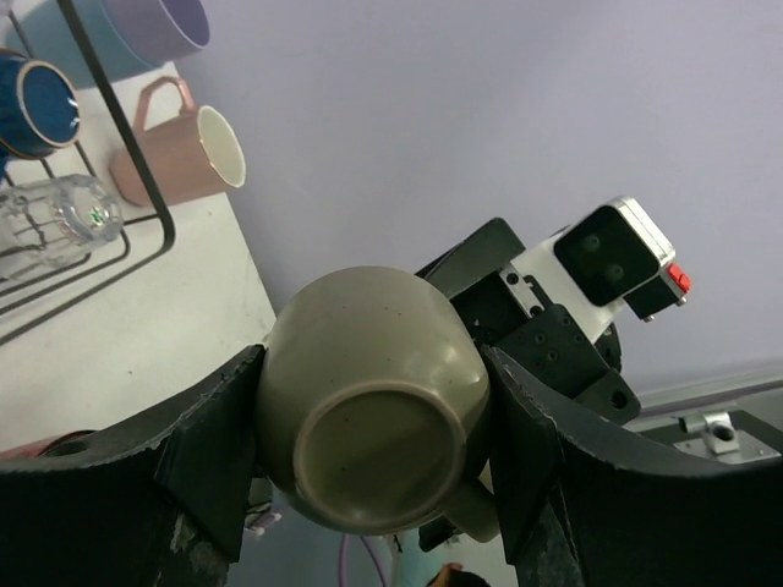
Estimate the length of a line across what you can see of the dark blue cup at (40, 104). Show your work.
Actual span ≈ 5.6 cm
Edges: (40, 61), (40, 157)
Span in the image = 157 - 61 = 96 px
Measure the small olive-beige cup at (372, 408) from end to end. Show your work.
Actual span ≈ 7.3 cm
Edges: (364, 266), (380, 534)
Span in the image = √((380 - 364)² + (534 - 266)²) = 268 px
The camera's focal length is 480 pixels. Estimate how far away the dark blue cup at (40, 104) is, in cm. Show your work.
Depth = focal length · actual span / span in the image = 480 · 5.6 / 96 = 28.0 cm
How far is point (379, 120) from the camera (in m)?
0.703
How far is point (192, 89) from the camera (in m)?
0.705
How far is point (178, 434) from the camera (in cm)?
8.4
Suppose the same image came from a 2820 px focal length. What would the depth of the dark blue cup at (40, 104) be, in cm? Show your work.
Depth = focal length · actual span / span in the image = 2820 · 5.6 / 96 = 164.5 cm
